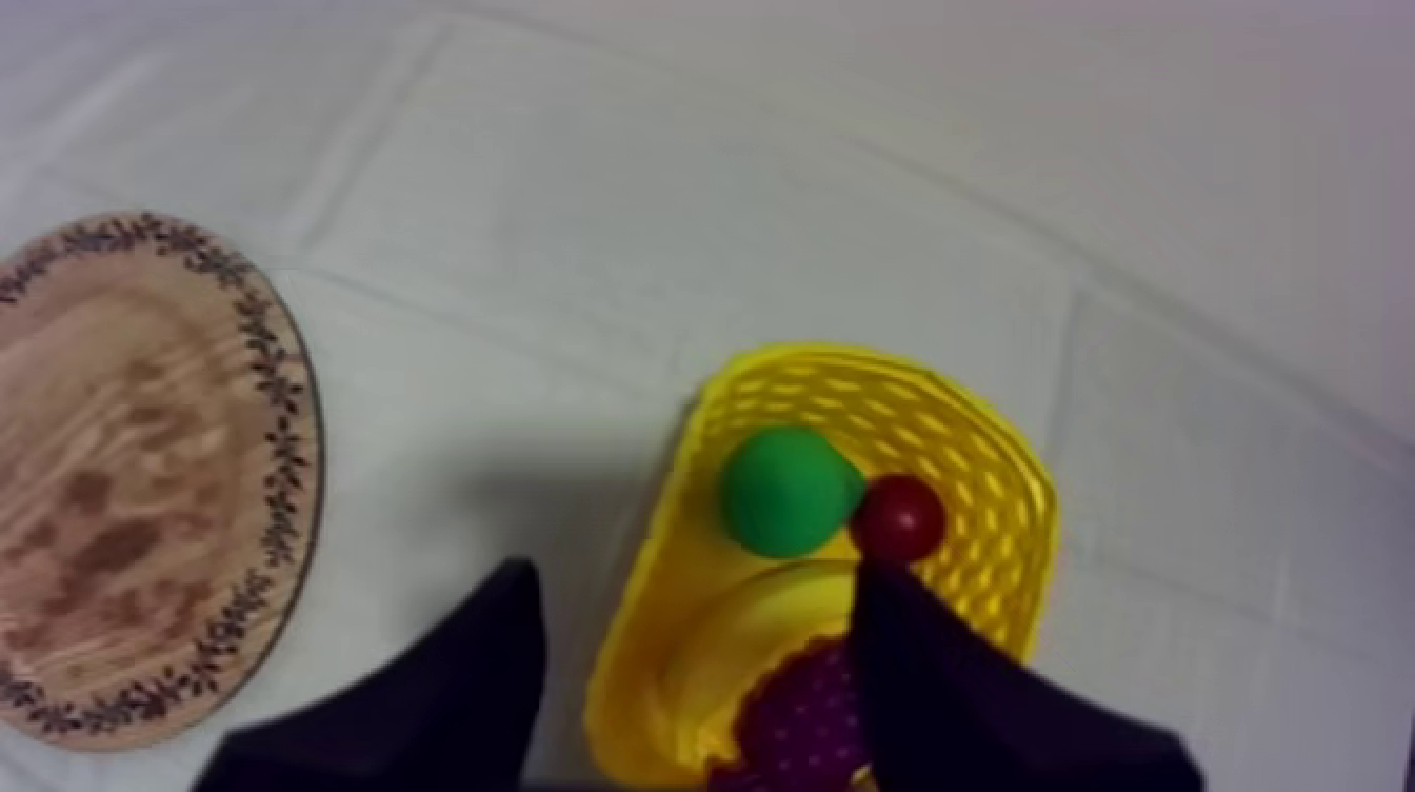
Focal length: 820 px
How much is the width of the green pear in mm? Just the number.
64
From the camera, how far is the small red fruit in mm? Just the number.
394
What is the direct line distance between the board at (x=127, y=477) and the small red fruit at (x=902, y=517) in mm? Just the number.
409
